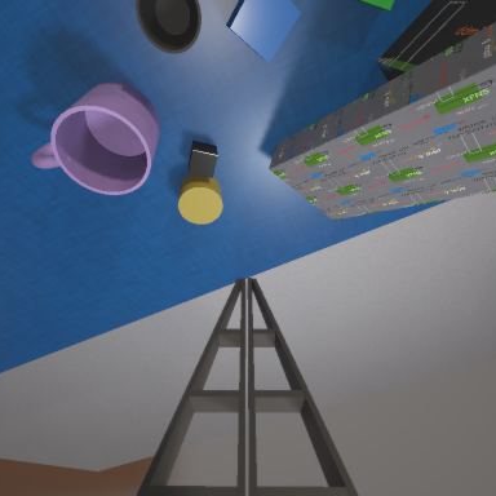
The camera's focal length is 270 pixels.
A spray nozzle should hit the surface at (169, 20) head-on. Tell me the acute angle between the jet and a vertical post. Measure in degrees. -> 0°.
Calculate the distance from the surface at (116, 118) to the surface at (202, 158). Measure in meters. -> 0.09 metres.
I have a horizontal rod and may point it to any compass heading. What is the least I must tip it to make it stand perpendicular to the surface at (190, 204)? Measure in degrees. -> 90°.
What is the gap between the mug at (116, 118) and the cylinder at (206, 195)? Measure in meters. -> 0.05 metres.
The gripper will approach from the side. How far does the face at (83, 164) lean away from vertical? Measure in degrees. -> 0°.
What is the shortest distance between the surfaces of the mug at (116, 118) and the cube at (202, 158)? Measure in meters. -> 0.03 metres.
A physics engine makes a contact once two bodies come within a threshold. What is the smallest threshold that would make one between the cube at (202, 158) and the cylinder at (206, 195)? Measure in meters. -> 0.01 metres.
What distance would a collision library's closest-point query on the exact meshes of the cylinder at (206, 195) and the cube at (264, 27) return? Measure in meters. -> 0.13 metres.
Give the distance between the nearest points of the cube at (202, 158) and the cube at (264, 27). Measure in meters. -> 0.09 metres.
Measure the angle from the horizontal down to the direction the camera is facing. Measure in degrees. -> 47°.
